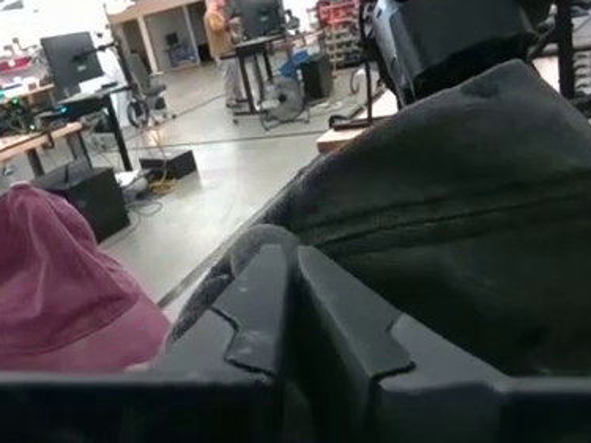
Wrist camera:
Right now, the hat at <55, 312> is 13.7 in from the gripper tips.
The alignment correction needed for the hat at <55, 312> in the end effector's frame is 6.5 in left and 6.9 in down.
